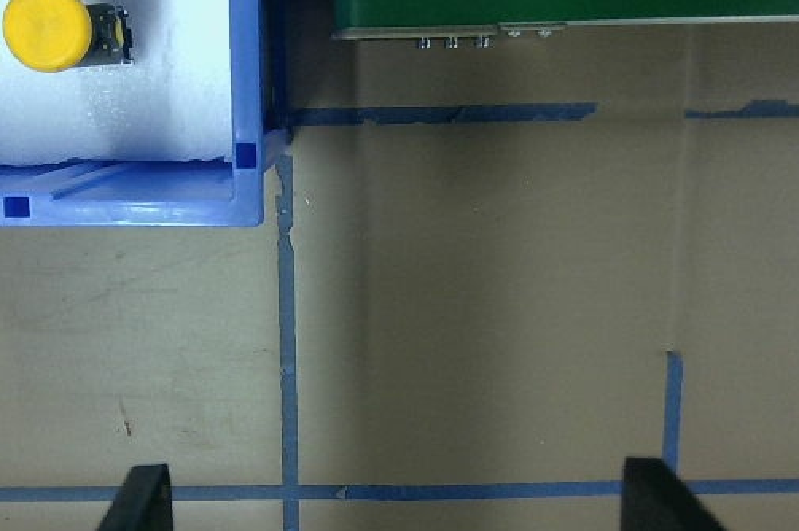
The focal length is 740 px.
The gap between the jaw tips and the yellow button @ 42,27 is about 26 centimeters.
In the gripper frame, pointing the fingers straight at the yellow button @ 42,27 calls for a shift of 14 centimeters to the left and 12 centimeters up.
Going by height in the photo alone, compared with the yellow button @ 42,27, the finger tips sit lower.
